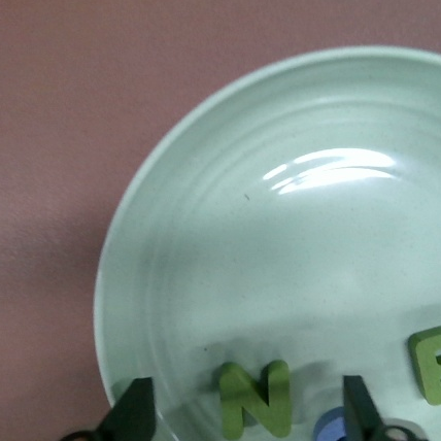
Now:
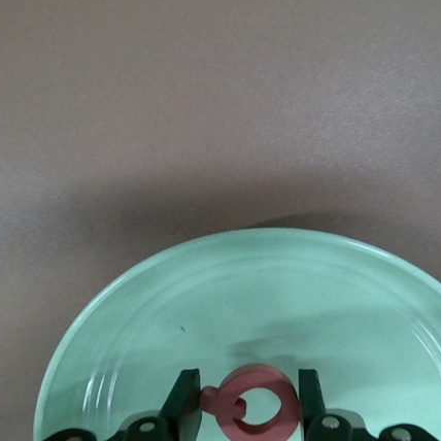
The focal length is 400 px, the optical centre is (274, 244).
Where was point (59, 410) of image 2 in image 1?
[118, 284]
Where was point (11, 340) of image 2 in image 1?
[53, 227]
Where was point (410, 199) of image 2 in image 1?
out of view
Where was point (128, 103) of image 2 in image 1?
out of view
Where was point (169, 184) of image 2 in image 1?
[229, 37]
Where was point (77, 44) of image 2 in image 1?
out of view
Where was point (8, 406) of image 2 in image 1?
[50, 306]
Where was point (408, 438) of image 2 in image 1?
on the gripper
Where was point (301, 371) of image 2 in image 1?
on the gripper
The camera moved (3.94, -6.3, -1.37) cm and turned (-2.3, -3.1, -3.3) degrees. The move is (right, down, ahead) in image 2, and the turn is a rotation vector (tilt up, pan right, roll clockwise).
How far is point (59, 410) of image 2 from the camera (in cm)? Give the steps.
Match in image 1: (118, 284)
Lens distortion: small
Without the rotation = (118, 284) rotated by (2.3, 3.1, 3.3) degrees = (141, 259)
Shift in y = 259 - 410 = -151 px
Pixels from centre = 259 - 244 = 15 px
Depth = (focal length * move down - pixels from centre * move ahead) / shift = (400 * (-6.3) - 15 * (-1.37)) / (-151) = (-2520 - (-20.55)) / (-151) = -2499.45 / (-151) = 16.6 cm
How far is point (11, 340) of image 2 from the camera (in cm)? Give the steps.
Match in image 1: (53, 227)
Lens distortion: small
Without the rotation = (53, 227) rotated by (2.3, 3.1, 3.3) degrees = (82, 200)
Shift in y = 200 - 340 = -140 px
Pixels from centre = 200 - 244 = -44 px
Depth = (focal length * move down - pixels from centre * move ahead) / shift = (400 * (-6.3) - (-44) * (-1.37)) / (-140) = (-2520 - 60.28) / (-140) = -2580.28 / (-140) = 18.4 cm
